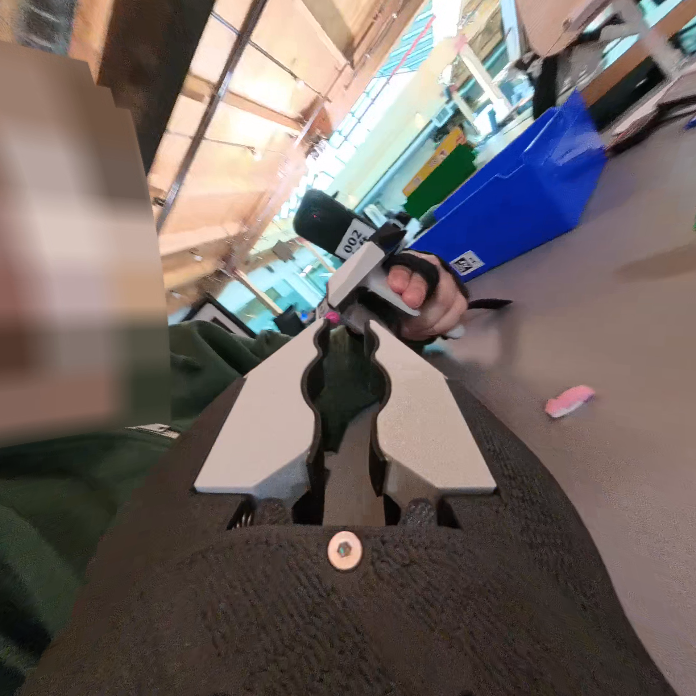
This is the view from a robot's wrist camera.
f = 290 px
Length of the straight line joining the spot at (315, 82) and the spot at (221, 132)?
a) 0.79 m b) 3.37 m c) 2.08 m d) 1.28 m
-> c
If I drew a straight line from the spot at (459, 87) to the spot at (308, 482), how long would it be?
a) 3.63 m b) 6.85 m
-> b
How far from the spot at (320, 206) is the spot at (186, 130)?
a) 4.61 m b) 9.50 m c) 19.57 m
-> a
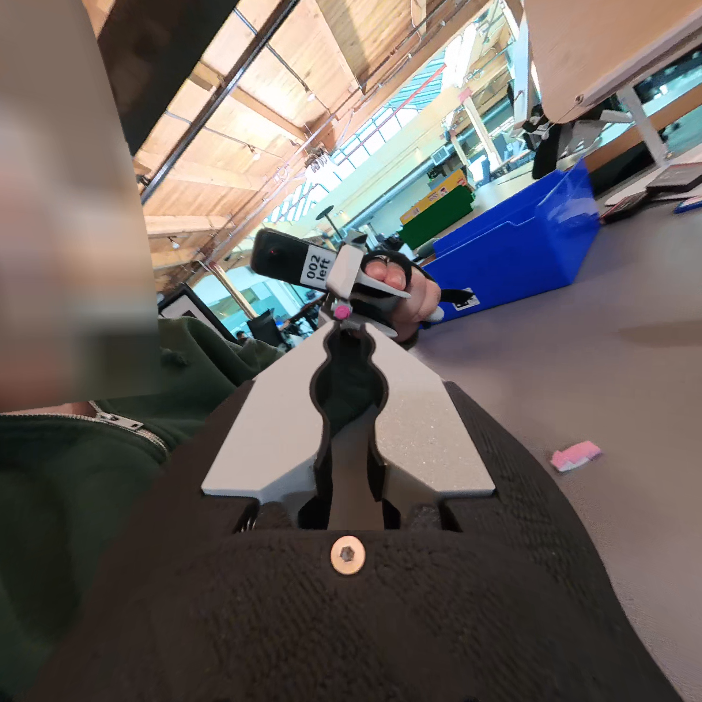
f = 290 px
Length of the straight line joining the spot at (240, 105) and the spot at (315, 412)?
a) 9.42 m b) 1.27 m c) 2.48 m d) 4.83 m
-> d
If I drew a straight line from the spot at (550, 426) to the spot at (413, 465), how long would it be?
a) 0.26 m b) 0.36 m c) 0.18 m d) 0.50 m
-> c
How far from the spot at (440, 50) is the spot at (458, 422)?
a) 4.24 m b) 6.92 m c) 2.60 m d) 1.59 m
-> b
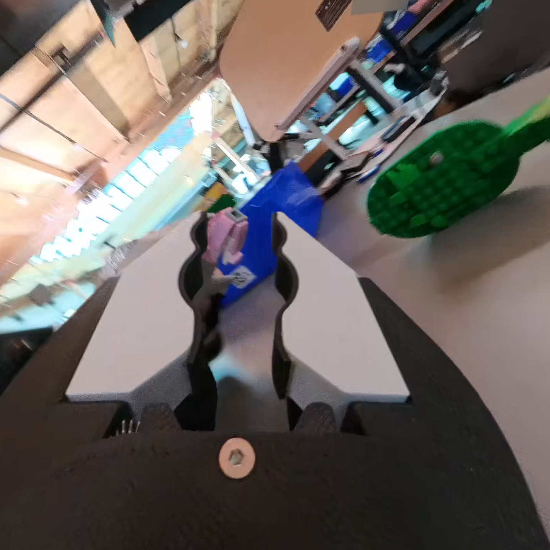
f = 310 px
Length of the straight line joining the spot at (249, 384) and the spot at (481, 200)?
a) 0.23 m b) 0.37 m c) 0.59 m
-> a
If I drew a straight line from the spot at (247, 71) to the spot at (348, 331), how long would it be?
a) 1.38 m b) 0.70 m c) 2.74 m
-> b
How far from the spot at (63, 334) is the spot at (16, 173)?
a) 5.69 m b) 3.14 m c) 10.31 m d) 1.73 m
-> a
